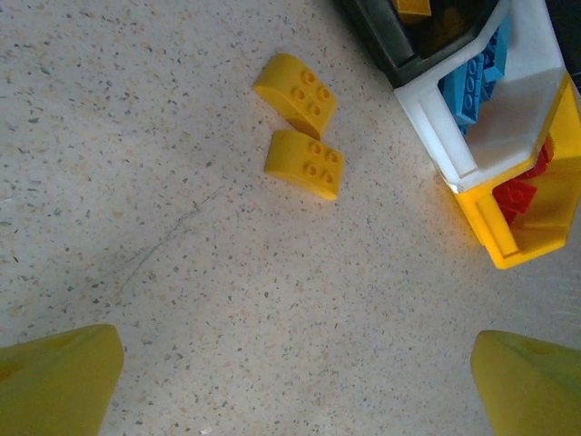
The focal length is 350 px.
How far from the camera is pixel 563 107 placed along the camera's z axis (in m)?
0.39

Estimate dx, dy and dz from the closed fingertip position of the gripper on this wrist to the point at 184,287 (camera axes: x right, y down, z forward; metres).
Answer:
(-0.065, 0.008, 0.121)

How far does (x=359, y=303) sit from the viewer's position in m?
0.30

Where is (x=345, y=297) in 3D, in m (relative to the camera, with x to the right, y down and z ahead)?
(0.045, 0.066, 0.290)

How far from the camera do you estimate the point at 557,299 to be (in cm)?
56.0

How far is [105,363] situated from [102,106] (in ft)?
0.49

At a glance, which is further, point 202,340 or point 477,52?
point 477,52

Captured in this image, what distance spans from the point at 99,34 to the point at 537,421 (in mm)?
237

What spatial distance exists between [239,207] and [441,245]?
239 mm

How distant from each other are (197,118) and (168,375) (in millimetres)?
156

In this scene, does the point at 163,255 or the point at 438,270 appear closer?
the point at 163,255

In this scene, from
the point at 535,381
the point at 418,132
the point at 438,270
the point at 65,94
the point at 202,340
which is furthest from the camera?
the point at 438,270

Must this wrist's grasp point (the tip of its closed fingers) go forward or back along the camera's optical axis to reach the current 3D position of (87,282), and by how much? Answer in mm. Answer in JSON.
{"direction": "forward", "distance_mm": 91}

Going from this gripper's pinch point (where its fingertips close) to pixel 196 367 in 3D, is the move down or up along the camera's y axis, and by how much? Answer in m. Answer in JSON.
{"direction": "down", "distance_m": 0.058}

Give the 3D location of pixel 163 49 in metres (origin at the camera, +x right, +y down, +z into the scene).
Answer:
(-0.075, -0.099, 0.207)

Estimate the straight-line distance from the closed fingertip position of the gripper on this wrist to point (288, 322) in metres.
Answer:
0.17

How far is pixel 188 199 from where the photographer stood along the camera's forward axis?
8.48 inches

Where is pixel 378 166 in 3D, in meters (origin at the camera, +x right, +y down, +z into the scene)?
(0.078, -0.045, 0.315)

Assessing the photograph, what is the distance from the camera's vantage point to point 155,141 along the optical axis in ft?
0.67

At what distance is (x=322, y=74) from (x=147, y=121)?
0.14 meters

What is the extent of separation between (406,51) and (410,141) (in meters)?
0.09

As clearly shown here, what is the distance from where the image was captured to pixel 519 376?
74 mm

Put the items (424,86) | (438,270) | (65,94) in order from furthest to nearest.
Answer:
(438,270) > (424,86) > (65,94)

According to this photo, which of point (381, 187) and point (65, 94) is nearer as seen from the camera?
point (65, 94)

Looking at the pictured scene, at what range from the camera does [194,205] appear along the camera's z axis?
21.8 cm

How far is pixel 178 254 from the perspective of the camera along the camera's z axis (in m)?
0.21

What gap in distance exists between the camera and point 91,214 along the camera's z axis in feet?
0.61
